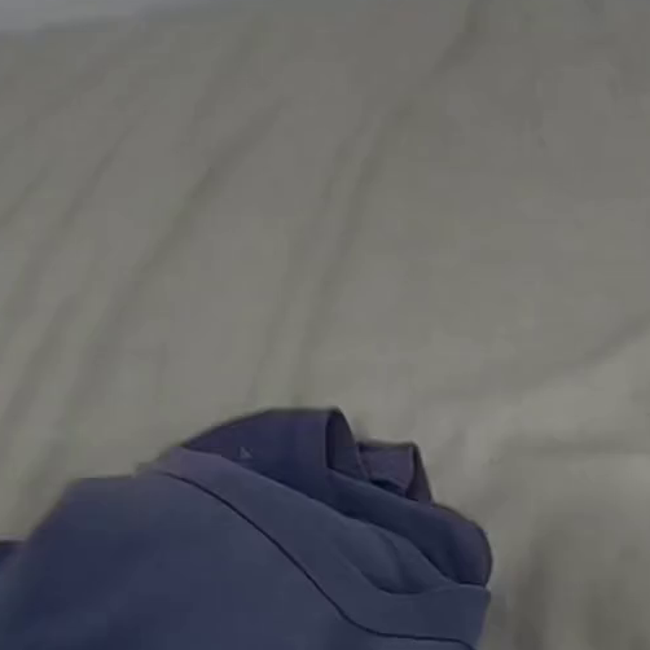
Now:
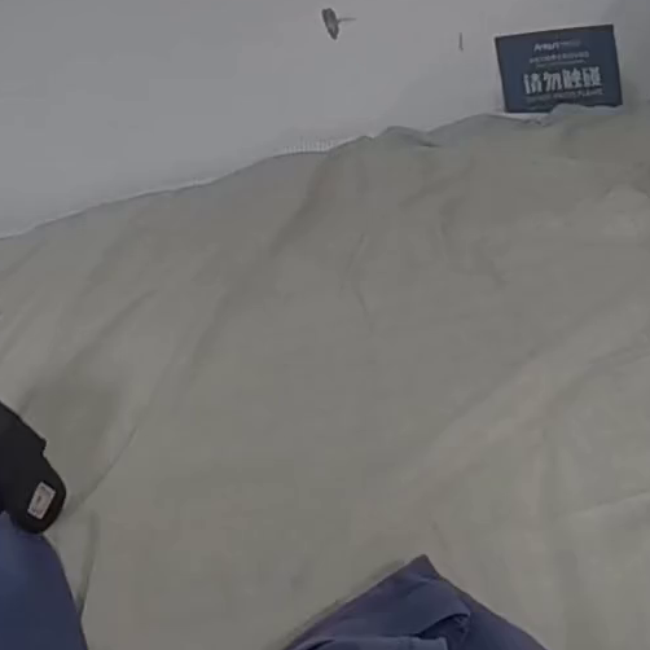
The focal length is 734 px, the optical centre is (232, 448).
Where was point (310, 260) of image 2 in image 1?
[477, 92]
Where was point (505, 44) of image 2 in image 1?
out of view
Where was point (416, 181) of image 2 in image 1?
[585, 29]
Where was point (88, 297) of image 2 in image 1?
[219, 92]
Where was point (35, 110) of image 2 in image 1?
out of view
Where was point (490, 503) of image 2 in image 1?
out of view
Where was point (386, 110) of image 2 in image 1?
out of view
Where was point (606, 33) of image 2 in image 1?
out of view
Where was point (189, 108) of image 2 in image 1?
out of view
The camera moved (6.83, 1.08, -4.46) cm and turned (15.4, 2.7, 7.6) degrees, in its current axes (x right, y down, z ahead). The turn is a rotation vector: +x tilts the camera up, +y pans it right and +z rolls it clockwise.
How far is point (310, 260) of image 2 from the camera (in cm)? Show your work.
In image 1: (477, 92)
Lens distortion: too large to triangulate
Estimated depth ≈ 61.6 cm
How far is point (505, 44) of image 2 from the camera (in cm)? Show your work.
In image 1: out of view, so can't triangulate
Estimated depth ≈ 88.0 cm
